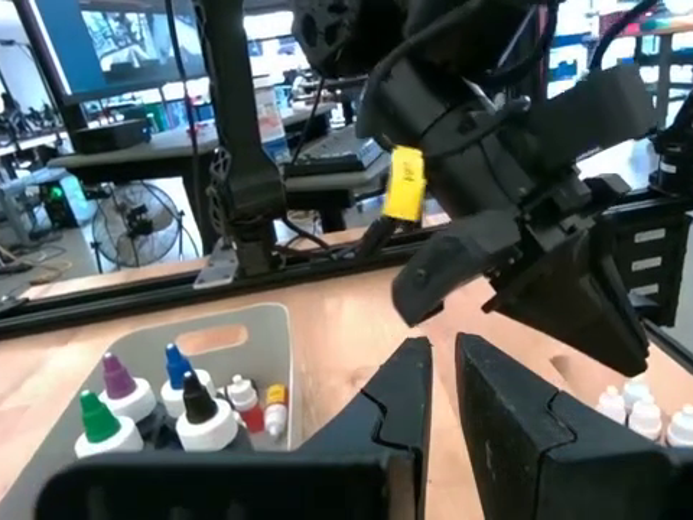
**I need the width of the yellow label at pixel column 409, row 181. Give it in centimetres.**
1.7

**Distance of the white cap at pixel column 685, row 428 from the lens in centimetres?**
26.2

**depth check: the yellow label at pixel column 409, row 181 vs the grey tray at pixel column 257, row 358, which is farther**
grey tray

